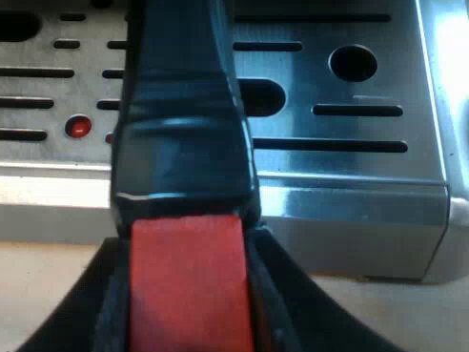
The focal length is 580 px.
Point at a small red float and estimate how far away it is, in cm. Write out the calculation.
Position in the image: (78, 126)
Endpoints: (66, 126), (91, 126)
Size in pixels = 91 - 66 = 25 px
Physical size ≈ 1.1 cm
Distance from the camera = focal length * physical size / size in pixels = 580 * 1.1 / 25 = 25.5 cm
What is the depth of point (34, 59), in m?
0.26
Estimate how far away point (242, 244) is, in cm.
9.5
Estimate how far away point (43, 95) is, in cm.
24.6
